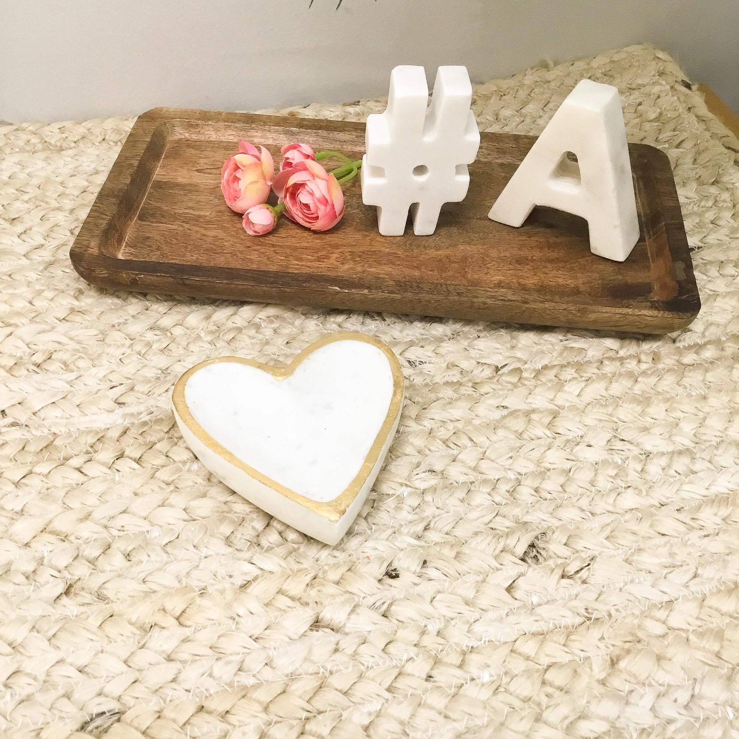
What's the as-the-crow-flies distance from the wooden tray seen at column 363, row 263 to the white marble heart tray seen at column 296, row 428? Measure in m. Approx. 0.158 m.
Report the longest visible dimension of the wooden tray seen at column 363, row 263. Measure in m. Approx. 0.429 m.
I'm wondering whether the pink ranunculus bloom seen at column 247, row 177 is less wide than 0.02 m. No.
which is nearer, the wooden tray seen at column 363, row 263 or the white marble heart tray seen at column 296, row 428 The white marble heart tray.
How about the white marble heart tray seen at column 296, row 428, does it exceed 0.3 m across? No.
